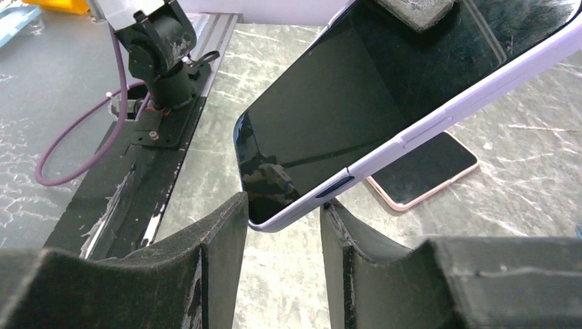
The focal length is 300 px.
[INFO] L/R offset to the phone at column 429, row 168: Right 18 centimeters
